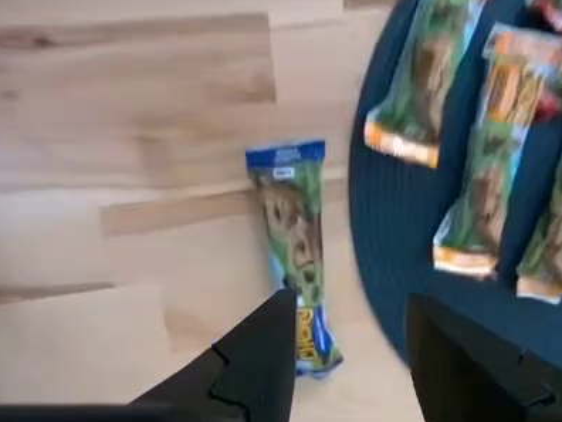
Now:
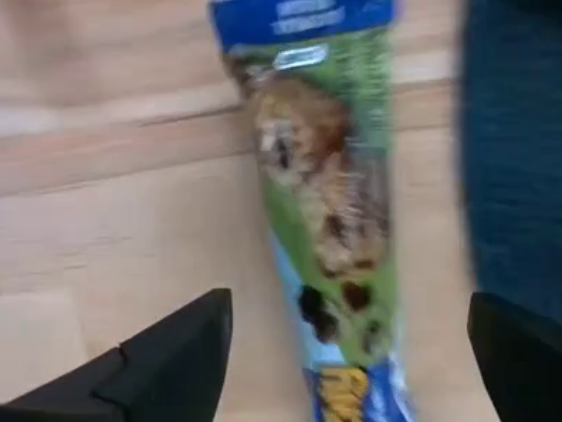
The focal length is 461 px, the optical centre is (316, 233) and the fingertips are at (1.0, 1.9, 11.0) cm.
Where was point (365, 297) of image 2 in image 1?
[312, 277]
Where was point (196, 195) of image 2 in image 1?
[227, 232]
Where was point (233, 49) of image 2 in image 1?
[252, 167]
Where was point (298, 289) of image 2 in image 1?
[283, 274]
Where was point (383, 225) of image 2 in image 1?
[319, 244]
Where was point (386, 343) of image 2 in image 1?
[321, 296]
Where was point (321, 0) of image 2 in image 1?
[295, 150]
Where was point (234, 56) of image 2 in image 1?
[253, 170]
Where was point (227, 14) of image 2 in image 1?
[252, 155]
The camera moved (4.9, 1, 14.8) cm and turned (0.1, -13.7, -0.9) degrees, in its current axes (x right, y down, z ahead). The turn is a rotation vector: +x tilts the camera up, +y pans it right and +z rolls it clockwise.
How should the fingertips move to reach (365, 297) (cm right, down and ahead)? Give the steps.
In image 1: (312, 277)
Lens distortion: small
Without the rotation = (312, 277) rotated by (-0.1, 13.7, 0.9) degrees = (423, 280)
Parallax in x = 423 - 365 = 58 px
Pixels from centre = 423 - 316 = 107 px
Depth = (focal length · move right - pixels from centre · move ahead) / parallax = (461 · 4.9 - 107 · 14.8) / 58 = (2258.9 - 1583.6) / 58 = 675.3 / 58 = 11.6 cm
Right of the camera = (x - centre x) · depth / focal length = (365 - 316) · 11.6 / 461 = 1.2 cm
Down from the camera = (y - centre y) · depth / focal length = (297 - 233) · 11.6 / 461 = 1.6 cm
Offset = (right, down, depth) - fingertips = (1.2, 1.6, 11.6) - (1.0, 1.9, 11.0) = (0.2, -0.3, 0.6) cm
Between the fingers? maybe
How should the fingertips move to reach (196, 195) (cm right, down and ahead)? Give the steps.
In image 1: (227, 232)
Lens distortion: small
Without the rotation = (227, 232) rotated by (-0.1, 13.7, 0.9) degrees = (338, 232)
Parallax in x = 338 - 196 = 142 px
Pixels from centre = 338 - 316 = 22 px
Depth = (focal length · move right - pixels from centre · move ahead) / parallax = (461 · 4.9 - 22 · 14.8) / 142 = (2258.9 - 325.6) / 142 = 1933.3 / 142 = 13.6 cm
Right of the camera = (x - centre x) · depth / focal length = (196 - 316) · 13.6 / 461 = -3.5 cm
Down from the camera = (y - centre y) · depth / focal length = (195 - 233) · 13.6 / 461 = -1.1 cm
Offset = (right, down, depth) - fingertips = (-3.5, -1.1, 13.6) - (1.0, 1.9, 11.0) = (-4.5, -3.0, 2.6) cm
Between the fingers? no
